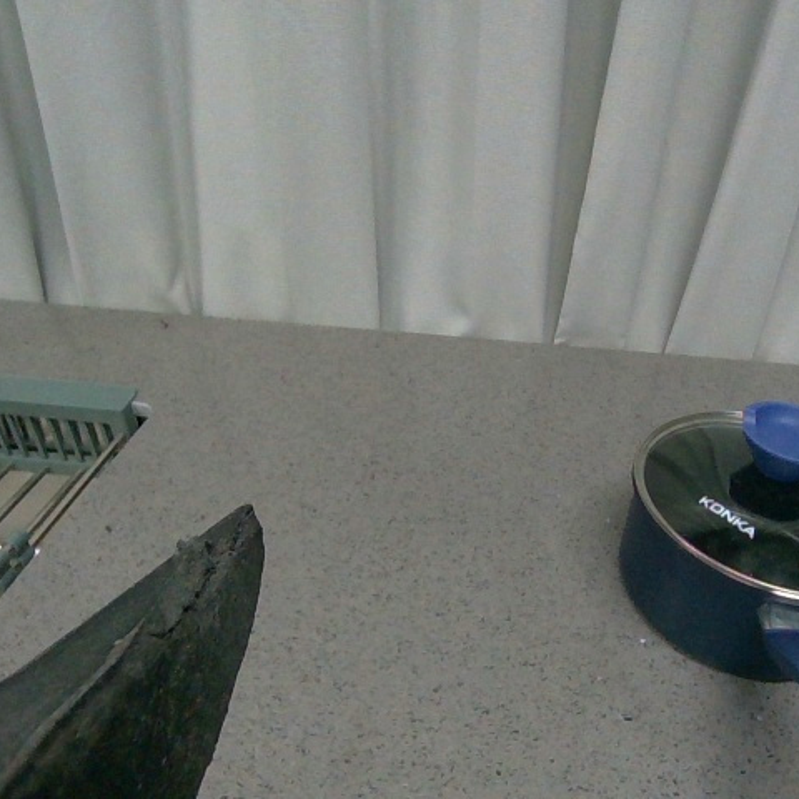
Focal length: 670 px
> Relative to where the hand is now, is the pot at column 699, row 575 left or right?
Right, as far as I can tell.
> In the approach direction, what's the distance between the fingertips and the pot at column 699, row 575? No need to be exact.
Looks like 20 cm.
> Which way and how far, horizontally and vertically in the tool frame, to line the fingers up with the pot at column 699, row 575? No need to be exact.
It's 12 cm to the right and 20 cm down in the gripper's frame.
